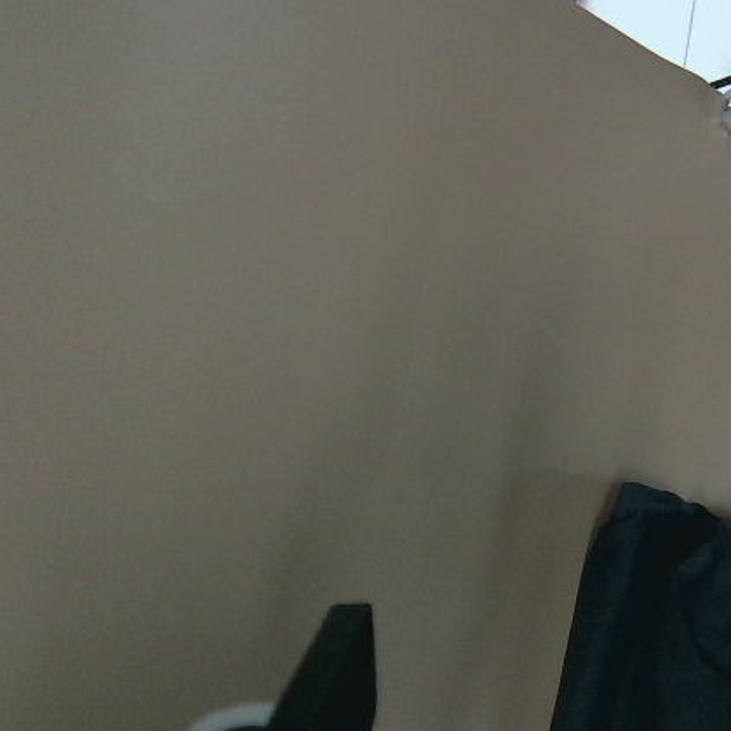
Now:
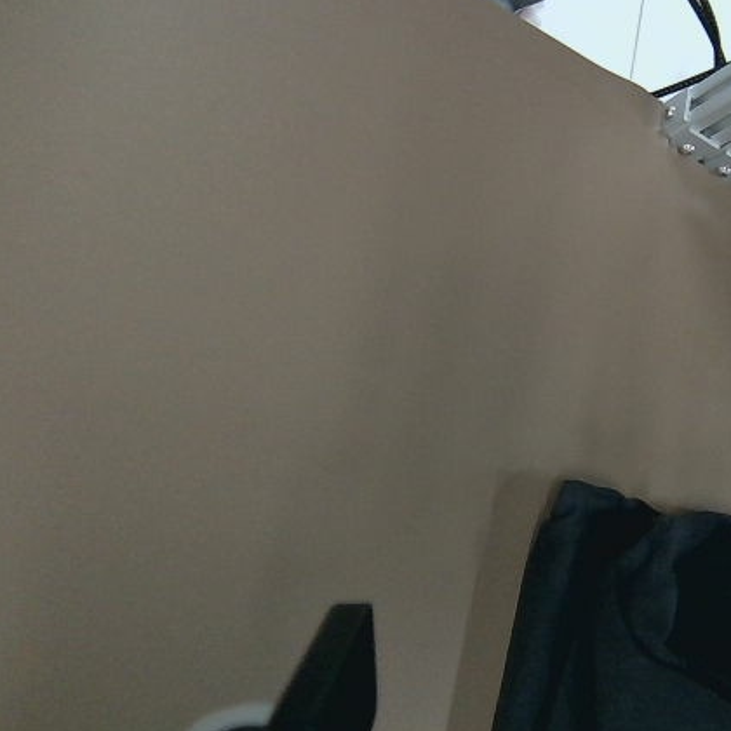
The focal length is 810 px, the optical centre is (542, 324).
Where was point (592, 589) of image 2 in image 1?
[651, 595]
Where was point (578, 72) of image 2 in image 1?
[637, 61]
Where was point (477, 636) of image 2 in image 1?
[535, 642]
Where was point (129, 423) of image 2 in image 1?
[187, 417]
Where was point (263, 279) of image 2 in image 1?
[321, 271]
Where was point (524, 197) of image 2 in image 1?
[582, 189]
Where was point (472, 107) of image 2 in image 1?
[530, 96]
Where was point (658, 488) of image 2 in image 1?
[717, 491]
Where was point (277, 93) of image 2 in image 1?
[335, 80]
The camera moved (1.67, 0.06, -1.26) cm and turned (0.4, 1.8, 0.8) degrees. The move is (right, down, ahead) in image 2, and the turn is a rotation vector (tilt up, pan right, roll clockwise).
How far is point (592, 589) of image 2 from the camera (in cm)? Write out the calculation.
Match in image 1: (651, 595)
Lens distortion: small
Without the rotation = (651, 595) rotated by (-0.4, -1.8, -0.8) degrees = (629, 599)
Disparity in x = 629 - 592 = 37 px
Pixels from centre = 629 - 542 = 87 px
Depth = (focal length * move right - pixels from centre * move ahead) / disparity = (810 * 1.67 - 87 * (-1.26)) / 37 = (1352.7 - (-109.62)) / 37 = 1462.32 / 37 = 39.5 cm
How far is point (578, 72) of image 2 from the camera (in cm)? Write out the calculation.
Match in image 1: (637, 61)
Lens distortion: small
Without the rotation = (637, 61) rotated by (-0.4, -1.8, -0.8) degrees = (607, 67)
Disparity in x = 607 - 578 = 29 px
Pixels from centre = 607 - 542 = 65 px
Depth = (focal length * move right - pixels from centre * move ahead) / disparity = (810 * 1.67 - 65 * (-1.26)) / 29 = (1352.7 - (-81.9)) / 29 = 1434.6 / 29 = 49.5 cm
